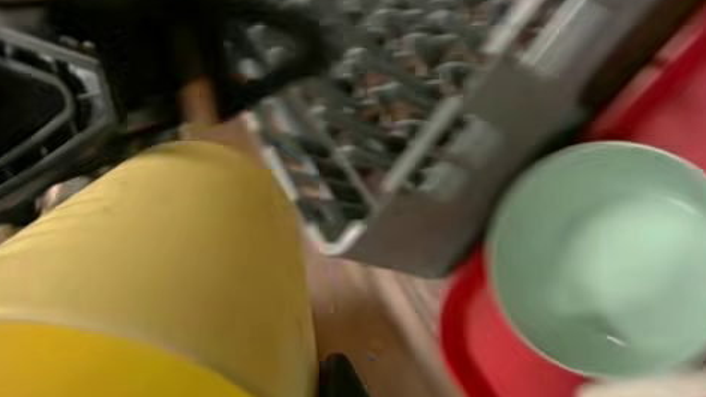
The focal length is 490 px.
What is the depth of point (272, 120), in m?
0.46
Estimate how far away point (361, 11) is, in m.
0.47
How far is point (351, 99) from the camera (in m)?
0.47
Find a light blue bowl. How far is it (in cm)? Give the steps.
Position in the image: (621, 246)
Edges: (621, 143), (621, 375)
Size in pixels = 375 - 143 = 232 px
Actual size ≈ 12.3 cm
Distance = focal length × actual size / size in pixels = 490 × 12.3 / 232 = 26.0 cm
